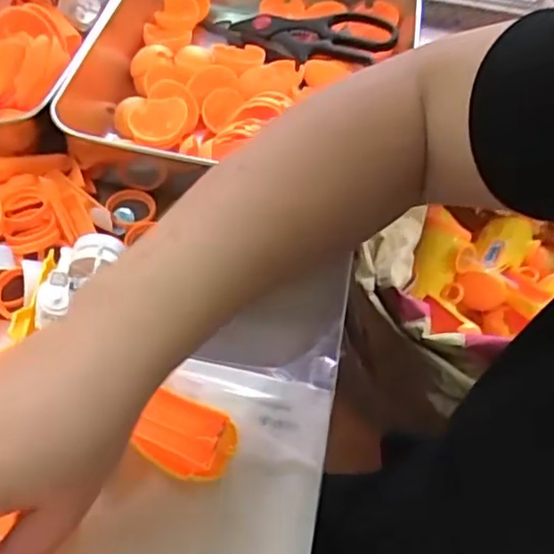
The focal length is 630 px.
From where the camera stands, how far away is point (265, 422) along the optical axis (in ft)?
1.128

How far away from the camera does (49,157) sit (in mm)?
442

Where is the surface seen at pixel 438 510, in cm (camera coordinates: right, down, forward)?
(8.6, 12.8, 33.8)

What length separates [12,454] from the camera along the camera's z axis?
20.0 centimetres

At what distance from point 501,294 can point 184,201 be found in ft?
1.843

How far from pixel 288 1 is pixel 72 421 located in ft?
1.653

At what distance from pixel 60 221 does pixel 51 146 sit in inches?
2.66

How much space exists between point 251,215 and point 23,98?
0.288 m

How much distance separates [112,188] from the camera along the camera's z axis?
455 mm

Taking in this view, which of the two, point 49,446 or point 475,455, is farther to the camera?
point 475,455

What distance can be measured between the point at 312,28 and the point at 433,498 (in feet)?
1.342

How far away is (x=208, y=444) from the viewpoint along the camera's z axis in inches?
12.29

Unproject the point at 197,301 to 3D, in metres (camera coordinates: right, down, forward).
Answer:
(-0.032, 0.011, 0.245)

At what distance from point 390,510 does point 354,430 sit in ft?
1.378

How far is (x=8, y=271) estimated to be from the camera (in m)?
0.373

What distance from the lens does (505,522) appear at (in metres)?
0.332

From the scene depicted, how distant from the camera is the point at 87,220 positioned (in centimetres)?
41.5

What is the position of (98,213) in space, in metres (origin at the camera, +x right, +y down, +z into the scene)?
(-0.121, -0.041, 0.416)

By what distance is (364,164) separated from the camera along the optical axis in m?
0.290
